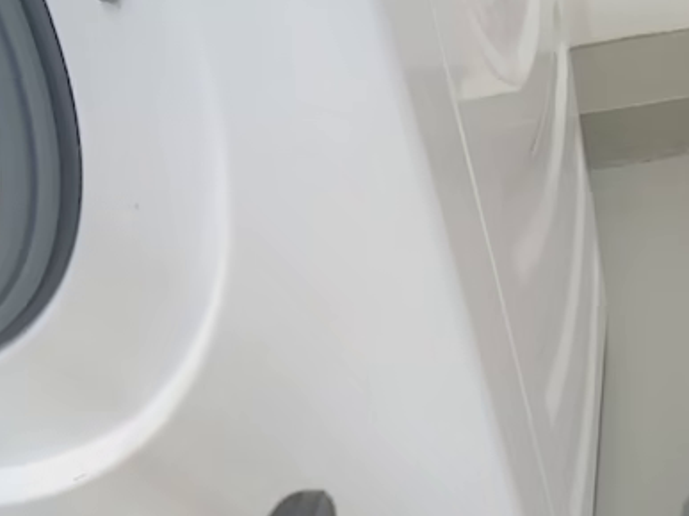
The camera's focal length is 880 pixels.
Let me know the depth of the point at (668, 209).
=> 88.2 centimetres, roughly.
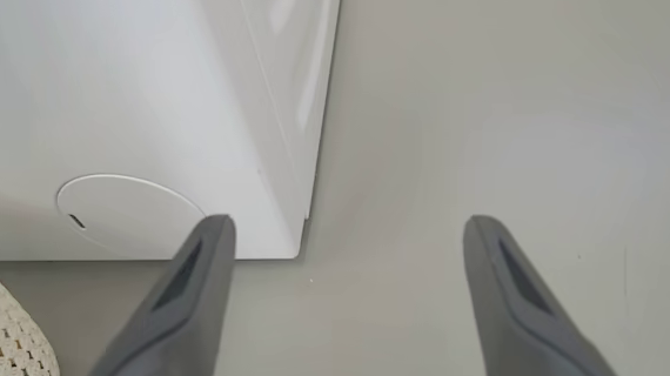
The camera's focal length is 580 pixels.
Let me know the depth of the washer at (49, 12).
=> 25.3 centimetres, roughly.
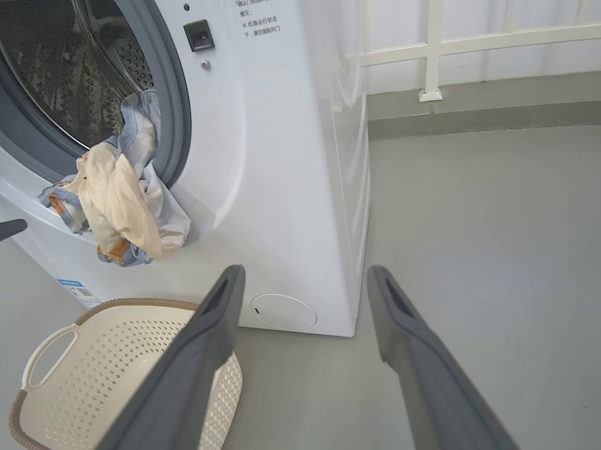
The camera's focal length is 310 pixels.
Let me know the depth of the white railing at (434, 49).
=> 85.9 centimetres, roughly.
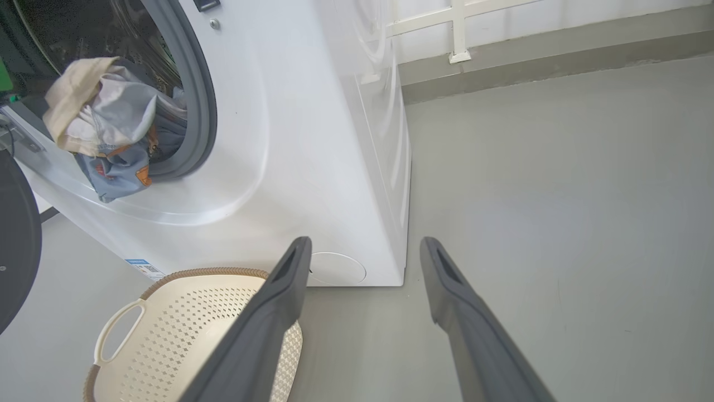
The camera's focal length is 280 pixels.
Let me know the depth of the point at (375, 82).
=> 35.9 centimetres, roughly.
